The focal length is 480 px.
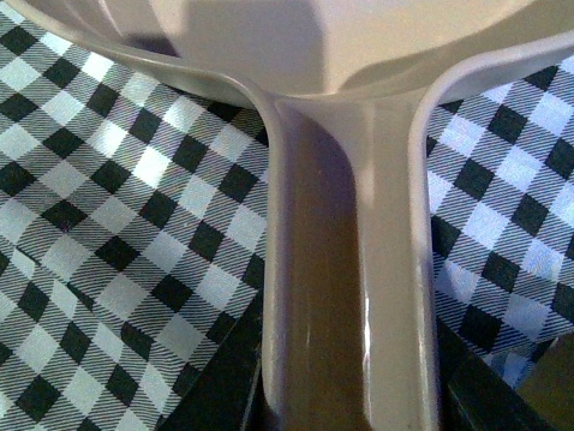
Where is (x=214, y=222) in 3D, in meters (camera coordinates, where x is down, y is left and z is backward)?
(0.002, 0.022, -0.147)

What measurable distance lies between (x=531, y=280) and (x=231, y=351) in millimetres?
99

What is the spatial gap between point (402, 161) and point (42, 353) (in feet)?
0.406

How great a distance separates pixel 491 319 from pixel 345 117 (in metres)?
0.077

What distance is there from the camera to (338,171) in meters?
0.098

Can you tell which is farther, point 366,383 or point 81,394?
point 81,394

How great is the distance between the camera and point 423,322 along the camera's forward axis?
0.076 metres

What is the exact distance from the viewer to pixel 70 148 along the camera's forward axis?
0.156m

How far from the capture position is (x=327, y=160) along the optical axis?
0.098 metres

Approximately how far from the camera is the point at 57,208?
0.147 meters

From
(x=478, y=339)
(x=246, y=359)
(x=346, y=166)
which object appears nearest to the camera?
(x=246, y=359)

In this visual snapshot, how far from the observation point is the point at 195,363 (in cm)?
13.5

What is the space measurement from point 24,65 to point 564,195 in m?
0.184

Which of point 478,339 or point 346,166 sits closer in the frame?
point 346,166

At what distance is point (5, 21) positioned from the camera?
17.3cm

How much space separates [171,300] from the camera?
14.0 centimetres

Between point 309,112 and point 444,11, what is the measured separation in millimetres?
76

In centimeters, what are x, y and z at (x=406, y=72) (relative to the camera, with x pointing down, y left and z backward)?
(-4.4, -3.6, -14.4)

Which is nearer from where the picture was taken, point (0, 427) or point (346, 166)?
point (346, 166)

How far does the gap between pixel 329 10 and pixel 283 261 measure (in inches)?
4.06

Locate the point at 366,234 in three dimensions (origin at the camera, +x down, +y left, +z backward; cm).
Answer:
(0.4, -1.5, -9.1)

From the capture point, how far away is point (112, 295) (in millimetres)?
137

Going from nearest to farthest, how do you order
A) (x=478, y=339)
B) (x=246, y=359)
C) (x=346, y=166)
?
(x=246, y=359), (x=346, y=166), (x=478, y=339)
